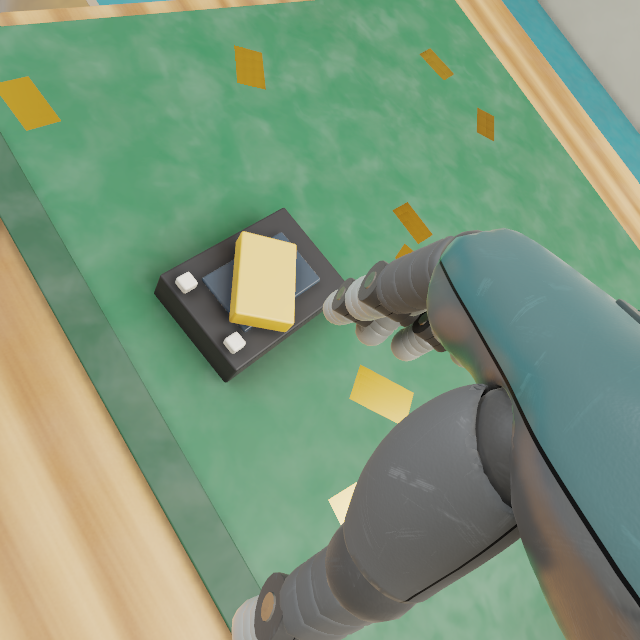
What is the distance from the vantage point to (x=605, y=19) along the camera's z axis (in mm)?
2418

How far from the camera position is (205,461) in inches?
15.23

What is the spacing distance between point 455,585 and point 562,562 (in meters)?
0.402

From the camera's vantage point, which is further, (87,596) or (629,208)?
(629,208)

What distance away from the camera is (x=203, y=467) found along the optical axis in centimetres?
38.5

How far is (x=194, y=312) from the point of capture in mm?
395

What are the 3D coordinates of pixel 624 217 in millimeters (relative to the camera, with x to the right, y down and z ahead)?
(420, -141, 754)

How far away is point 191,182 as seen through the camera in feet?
1.558

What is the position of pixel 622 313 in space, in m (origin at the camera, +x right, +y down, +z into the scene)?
(0.055, -0.001, 0.099)

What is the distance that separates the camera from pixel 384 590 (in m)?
0.109

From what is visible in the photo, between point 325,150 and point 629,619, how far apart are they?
0.536 m

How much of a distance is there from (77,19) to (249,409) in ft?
1.282

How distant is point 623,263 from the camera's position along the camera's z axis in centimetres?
70.0

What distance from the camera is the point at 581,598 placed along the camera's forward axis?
72 millimetres

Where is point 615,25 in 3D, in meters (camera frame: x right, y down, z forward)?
(1.297, -1.292, 2.398)

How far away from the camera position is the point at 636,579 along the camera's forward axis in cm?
6.5

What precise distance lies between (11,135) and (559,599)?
1.564ft

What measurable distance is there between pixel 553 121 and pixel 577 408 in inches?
31.94

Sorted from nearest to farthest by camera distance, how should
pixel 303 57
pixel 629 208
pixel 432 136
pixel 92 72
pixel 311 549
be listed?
1. pixel 311 549
2. pixel 92 72
3. pixel 303 57
4. pixel 432 136
5. pixel 629 208

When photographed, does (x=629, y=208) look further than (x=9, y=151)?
Yes

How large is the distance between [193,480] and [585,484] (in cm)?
33.8

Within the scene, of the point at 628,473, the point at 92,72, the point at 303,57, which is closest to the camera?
the point at 628,473
